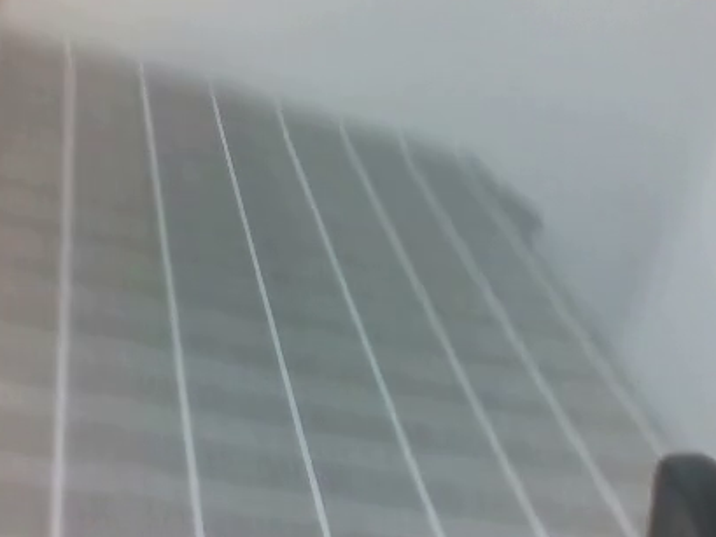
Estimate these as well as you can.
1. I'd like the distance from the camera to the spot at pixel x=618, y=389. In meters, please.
0.574
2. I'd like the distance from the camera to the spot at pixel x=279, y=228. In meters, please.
0.595
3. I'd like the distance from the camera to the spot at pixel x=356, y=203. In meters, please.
0.664
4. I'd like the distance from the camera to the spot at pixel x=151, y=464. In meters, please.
0.380
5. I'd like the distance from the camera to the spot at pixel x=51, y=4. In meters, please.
0.642
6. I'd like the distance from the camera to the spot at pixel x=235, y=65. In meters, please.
0.671
